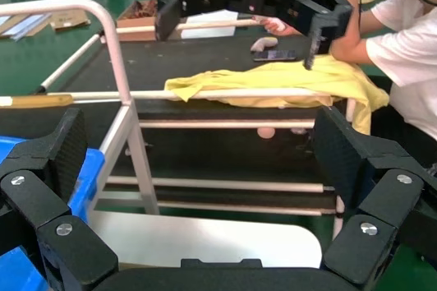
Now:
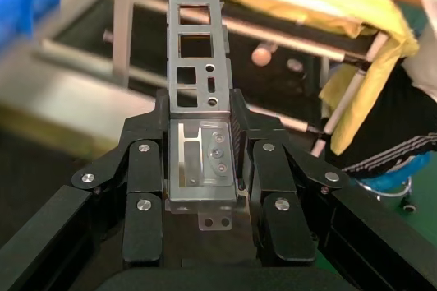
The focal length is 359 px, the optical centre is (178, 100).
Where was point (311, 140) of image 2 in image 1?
[333, 198]
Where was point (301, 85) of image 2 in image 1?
[309, 146]
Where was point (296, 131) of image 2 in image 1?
[316, 193]
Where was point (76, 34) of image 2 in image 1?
hidden
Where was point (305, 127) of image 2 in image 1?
[321, 188]
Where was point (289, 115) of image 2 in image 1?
[306, 178]
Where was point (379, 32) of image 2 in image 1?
[347, 98]
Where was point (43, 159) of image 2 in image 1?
out of view
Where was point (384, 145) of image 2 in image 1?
hidden
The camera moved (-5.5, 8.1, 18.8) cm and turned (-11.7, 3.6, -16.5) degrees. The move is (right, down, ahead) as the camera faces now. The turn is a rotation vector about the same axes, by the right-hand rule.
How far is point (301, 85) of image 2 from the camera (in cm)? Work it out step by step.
In image 1: (309, 146)
Lens distortion: small
Without the rotation = (309, 146) rotated by (11.7, -3.6, 16.5) degrees = (275, 104)
Parallax in x = 275 - 301 = -26 px
Pixels from centre = 275 - 178 = 97 px
Depth = (focal length * move right - pixels from centre * move ahead) / parallax = (359 * (-5.5) - 97 * 18.8) / (-26) = (-1974.5 - 1823.6) / (-26) = -3798.1 / (-26) = 146.1 cm
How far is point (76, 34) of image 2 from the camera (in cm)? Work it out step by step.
In image 1: hidden, so can't triangulate
Estimated depth ~ 149.1 cm
